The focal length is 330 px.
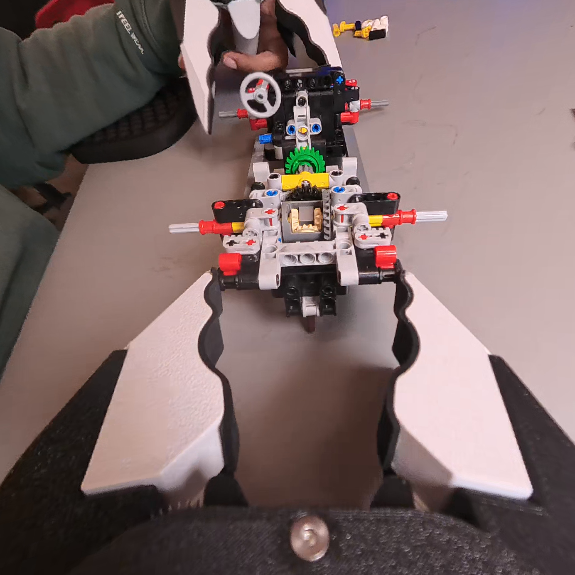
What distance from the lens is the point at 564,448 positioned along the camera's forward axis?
0.199 feet

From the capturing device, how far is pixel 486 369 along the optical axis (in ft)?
0.262

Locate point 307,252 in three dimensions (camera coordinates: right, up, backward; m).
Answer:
(0.009, 0.015, -0.143)

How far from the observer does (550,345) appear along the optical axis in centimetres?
13.7

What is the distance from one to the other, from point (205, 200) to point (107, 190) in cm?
14.7

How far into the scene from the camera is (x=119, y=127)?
40.9 centimetres

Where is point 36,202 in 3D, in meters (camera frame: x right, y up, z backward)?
(-0.310, 0.104, -0.447)

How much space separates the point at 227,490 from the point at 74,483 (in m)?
0.028

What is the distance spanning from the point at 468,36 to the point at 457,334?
0.318m

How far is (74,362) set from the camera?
24.8 cm

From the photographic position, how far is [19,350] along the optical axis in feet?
0.918

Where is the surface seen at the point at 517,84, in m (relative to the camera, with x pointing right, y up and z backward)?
(0.164, 0.143, -0.232)

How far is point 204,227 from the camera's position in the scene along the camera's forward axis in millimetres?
164

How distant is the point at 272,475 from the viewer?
153mm

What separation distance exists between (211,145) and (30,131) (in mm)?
223

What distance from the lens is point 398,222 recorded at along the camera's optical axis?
0.153 m

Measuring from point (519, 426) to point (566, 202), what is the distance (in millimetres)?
162

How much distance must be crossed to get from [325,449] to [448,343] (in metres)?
0.089
